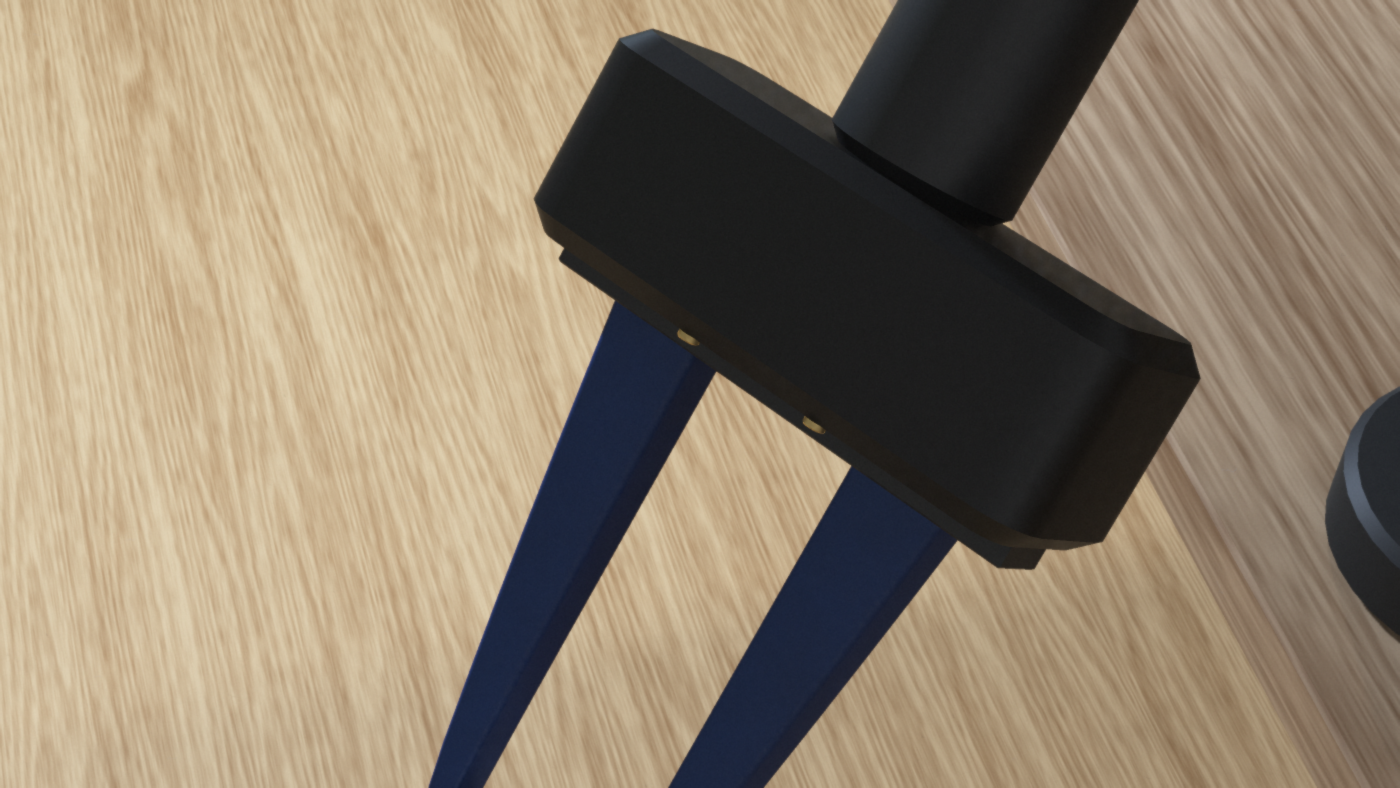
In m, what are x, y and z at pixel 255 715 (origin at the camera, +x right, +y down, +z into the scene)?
(-0.290, 0.210, 1.753)

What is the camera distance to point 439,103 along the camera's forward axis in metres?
2.219

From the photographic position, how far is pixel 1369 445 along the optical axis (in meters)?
0.979

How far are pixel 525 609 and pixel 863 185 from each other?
4.82 inches

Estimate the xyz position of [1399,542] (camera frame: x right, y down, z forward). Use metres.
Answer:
(0.246, 0.052, 0.946)

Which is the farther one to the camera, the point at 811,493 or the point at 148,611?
the point at 811,493

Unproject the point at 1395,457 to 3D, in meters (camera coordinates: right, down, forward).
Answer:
(0.253, 0.023, 0.976)

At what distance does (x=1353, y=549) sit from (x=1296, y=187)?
0.743 feet

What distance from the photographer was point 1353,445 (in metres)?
0.981

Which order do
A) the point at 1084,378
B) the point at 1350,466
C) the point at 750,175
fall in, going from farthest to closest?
1. the point at 1350,466
2. the point at 750,175
3. the point at 1084,378

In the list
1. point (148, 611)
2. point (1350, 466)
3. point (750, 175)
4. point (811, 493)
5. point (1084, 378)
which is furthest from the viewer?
point (811, 493)

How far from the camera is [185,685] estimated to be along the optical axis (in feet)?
5.791

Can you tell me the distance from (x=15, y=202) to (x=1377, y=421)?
1.355m

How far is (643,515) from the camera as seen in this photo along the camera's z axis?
191.1 cm

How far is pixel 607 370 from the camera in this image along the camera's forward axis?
0.564 meters

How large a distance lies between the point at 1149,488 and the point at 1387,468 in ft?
3.312

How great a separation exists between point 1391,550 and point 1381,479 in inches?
1.29

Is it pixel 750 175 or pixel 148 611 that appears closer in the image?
pixel 750 175

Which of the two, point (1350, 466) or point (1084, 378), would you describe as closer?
point (1084, 378)

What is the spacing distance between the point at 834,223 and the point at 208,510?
4.637 feet

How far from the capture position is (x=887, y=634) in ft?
6.078

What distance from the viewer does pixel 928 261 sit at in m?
0.506

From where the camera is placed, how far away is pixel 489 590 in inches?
72.75
